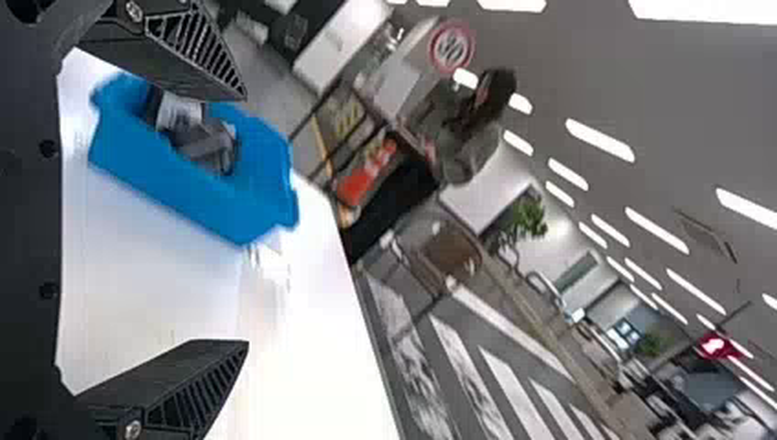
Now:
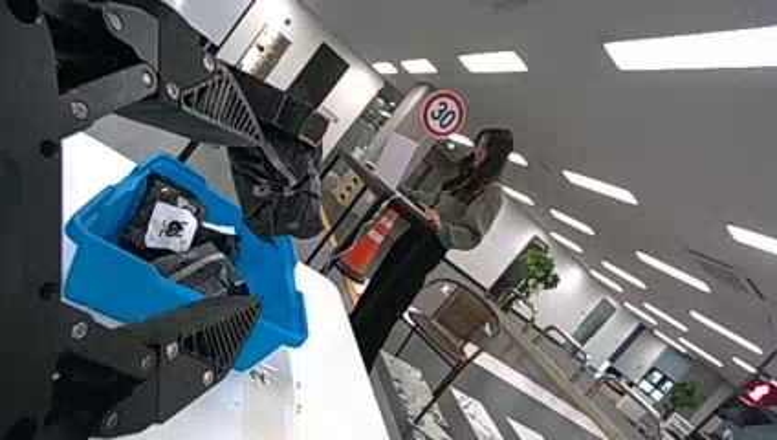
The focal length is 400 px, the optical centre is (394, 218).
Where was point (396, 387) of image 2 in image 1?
[379, 311]
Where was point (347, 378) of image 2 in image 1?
[332, 271]
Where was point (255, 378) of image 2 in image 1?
[252, 256]
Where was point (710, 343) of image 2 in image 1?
[679, 301]
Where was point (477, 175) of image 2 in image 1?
[476, 114]
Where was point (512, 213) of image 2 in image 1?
[509, 161]
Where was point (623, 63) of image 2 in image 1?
[640, 12]
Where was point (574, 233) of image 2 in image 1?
[568, 186]
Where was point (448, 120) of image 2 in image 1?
[455, 54]
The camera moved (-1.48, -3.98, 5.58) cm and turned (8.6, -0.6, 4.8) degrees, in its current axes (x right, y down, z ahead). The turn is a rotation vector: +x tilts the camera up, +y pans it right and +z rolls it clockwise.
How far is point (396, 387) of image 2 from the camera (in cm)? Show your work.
Same point in image 1: (379, 311)
Lens distortion: small
Without the rotation = (379, 311) rotated by (-8.6, 0.6, -4.8) degrees = (393, 378)
Parallax in y = 378 − 387 = -9 px, too small to triangulate
Estimated depth ≈ 234.9 cm
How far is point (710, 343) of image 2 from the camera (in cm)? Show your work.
Same point in image 1: (679, 301)
Lens distortion: small
Without the rotation = (679, 301) rotated by (-8.6, 0.6, -4.8) degrees = (706, 341)
Parallax in x = 706 − 710 = -4 px, too small to triangulate
Estimated depth ≈ 535.3 cm
